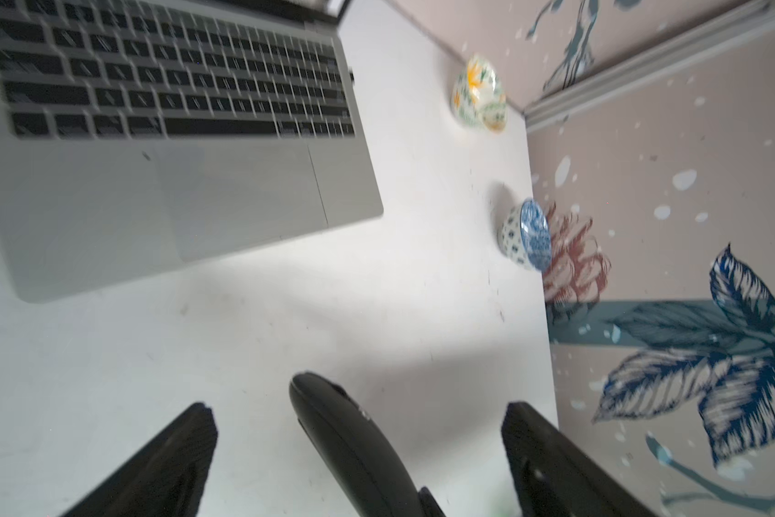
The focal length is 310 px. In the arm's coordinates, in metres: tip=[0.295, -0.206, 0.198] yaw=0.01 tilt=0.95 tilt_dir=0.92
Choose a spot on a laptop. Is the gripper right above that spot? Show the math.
Laptop: pixel (166, 122)
Where the gripper would land: (199, 356)
Gap right in the image ~ -0.042 m
Gap up in the image ~ 0.165 m
Image right, in the arm's axes = (cos(yaw), sin(yaw)) = (cos(0.01), sin(0.01)) = (1.000, 0.010)
Image up, in the arm's axes = (-sin(yaw), cos(yaw)) = (-0.010, 1.000)
Move = gap right * image right + gap up * image up = -0.042 * (1.000, 0.010) + 0.165 * (-0.010, 1.000) = (-0.044, 0.165) m
New position = tip + move = (0.295, -0.206) + (-0.044, 0.165) = (0.251, -0.041) m
Length of the move = sqrt((-0.044)**2 + 0.165**2) = 0.171 m
Lined up (within 0.02 m)? 0.171 >= 0.02, so no
